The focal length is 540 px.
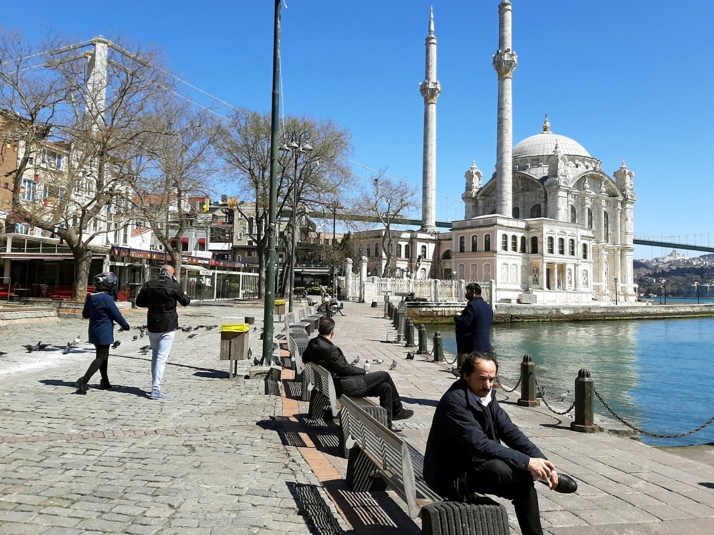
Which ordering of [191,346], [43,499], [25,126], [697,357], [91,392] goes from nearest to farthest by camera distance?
[43,499] < [91,392] < [191,346] < [25,126] < [697,357]

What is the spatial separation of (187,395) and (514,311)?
38665mm

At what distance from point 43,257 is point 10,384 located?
23.2m

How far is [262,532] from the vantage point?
3458 millimetres

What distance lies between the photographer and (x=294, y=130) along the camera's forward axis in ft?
103

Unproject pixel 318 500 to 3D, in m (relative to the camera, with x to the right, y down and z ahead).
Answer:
(-0.29, 1.72, 3.98)

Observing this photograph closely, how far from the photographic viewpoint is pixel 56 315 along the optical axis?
18187mm

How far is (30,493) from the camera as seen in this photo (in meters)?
3.96

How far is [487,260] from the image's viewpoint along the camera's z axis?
5551cm

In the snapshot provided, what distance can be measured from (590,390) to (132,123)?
1895cm

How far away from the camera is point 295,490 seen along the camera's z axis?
423 cm

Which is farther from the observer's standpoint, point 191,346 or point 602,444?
point 191,346

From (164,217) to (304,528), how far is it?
2264 cm

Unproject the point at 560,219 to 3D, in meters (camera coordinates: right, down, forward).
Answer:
(24.06, -5.67, 64.03)

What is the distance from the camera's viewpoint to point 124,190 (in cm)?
2286

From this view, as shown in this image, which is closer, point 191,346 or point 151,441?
point 151,441

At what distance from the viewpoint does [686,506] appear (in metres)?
4.31

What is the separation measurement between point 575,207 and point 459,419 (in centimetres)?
7079

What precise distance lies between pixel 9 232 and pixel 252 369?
22.4m

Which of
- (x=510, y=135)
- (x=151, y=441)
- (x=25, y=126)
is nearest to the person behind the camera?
(x=151, y=441)

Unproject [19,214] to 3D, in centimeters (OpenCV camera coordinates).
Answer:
(-1135, -178, 1825)

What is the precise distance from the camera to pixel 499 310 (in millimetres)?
42733
